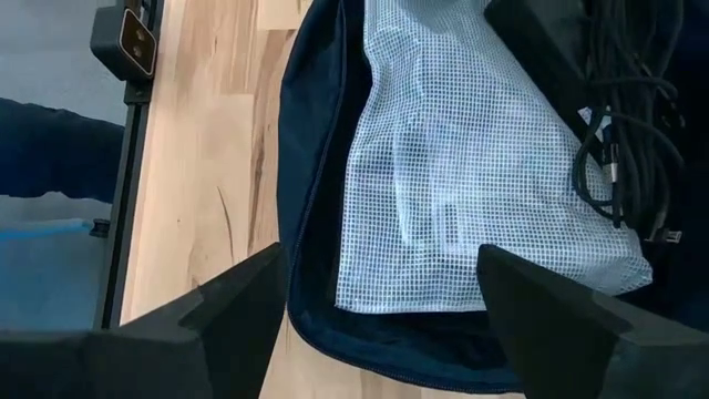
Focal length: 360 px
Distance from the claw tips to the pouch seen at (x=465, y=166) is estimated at 15.1 centimetres.
